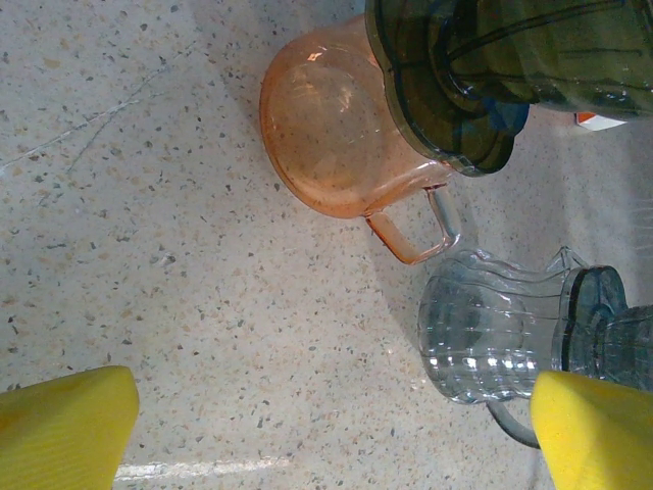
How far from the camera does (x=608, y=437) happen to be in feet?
0.223

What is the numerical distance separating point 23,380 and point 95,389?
10.0 centimetres

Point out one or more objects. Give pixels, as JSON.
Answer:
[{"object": "orange glass cup", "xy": [337, 133]}]

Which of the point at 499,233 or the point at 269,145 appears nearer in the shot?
the point at 269,145

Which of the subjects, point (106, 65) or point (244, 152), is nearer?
point (106, 65)

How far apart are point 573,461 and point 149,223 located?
0.559ft

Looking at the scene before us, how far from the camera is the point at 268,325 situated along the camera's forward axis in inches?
8.28

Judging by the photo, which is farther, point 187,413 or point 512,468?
point 512,468

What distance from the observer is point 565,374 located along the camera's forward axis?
0.277 ft

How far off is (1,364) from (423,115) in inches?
7.15

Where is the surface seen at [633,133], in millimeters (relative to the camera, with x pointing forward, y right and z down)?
(553, 432, -156)

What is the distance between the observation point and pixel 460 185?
0.313m

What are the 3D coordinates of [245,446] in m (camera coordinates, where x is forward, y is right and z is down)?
(0.200, -0.041, 0.102)

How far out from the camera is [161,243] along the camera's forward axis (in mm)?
180

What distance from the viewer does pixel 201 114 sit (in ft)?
0.632

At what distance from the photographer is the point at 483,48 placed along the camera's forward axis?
0.133 meters

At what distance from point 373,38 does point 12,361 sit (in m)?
0.178

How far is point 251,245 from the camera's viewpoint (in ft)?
0.676
